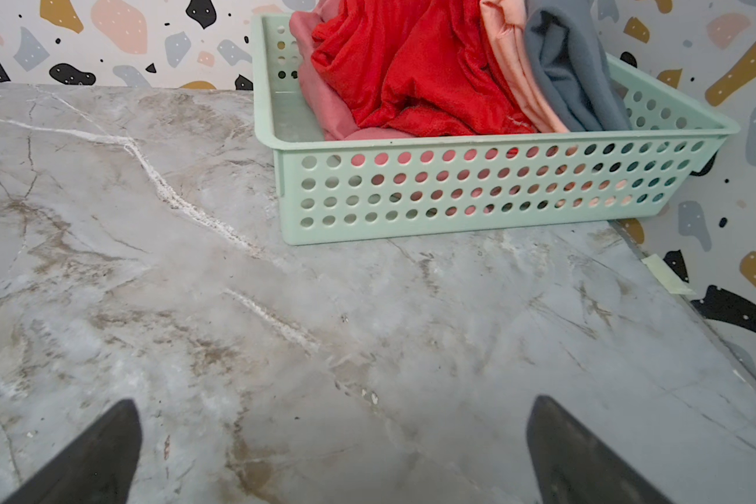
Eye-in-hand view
In your own frame, how far and which ways do you need to move to touch the cloth at [567, 55]?
Right by 16.5 centimetres, then up by 4.5 centimetres, then forward by 22.2 centimetres.
How far is it from the fingertips to the pale green basket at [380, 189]?
16.8 centimetres.
